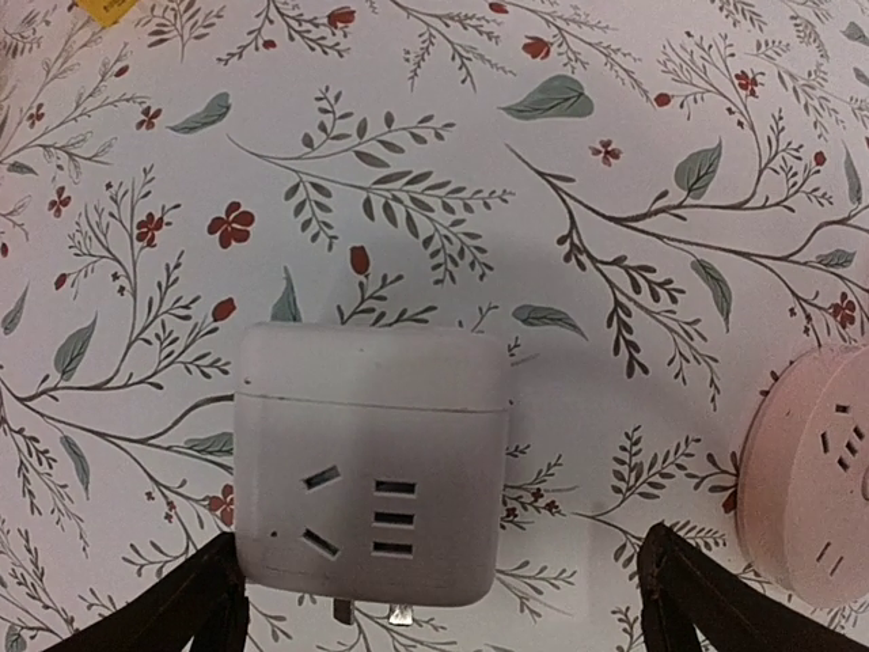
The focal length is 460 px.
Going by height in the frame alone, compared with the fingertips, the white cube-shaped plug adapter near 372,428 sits higher.
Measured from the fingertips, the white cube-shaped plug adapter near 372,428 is 4 centimetres away.
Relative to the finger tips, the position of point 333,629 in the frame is lower.
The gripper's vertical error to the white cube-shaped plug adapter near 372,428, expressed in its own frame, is 3 centimetres up.
